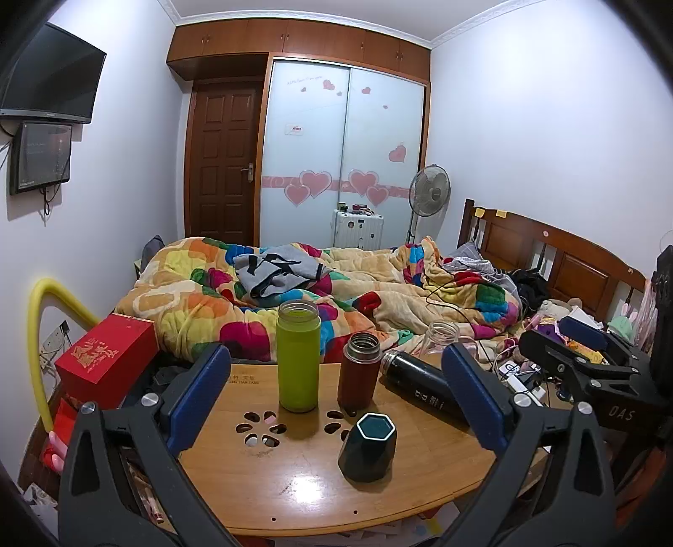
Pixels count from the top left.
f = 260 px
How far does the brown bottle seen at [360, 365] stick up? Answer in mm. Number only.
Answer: 127
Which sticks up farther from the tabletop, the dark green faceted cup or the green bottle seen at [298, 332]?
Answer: green bottle
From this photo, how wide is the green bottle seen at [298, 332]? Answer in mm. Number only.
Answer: 60
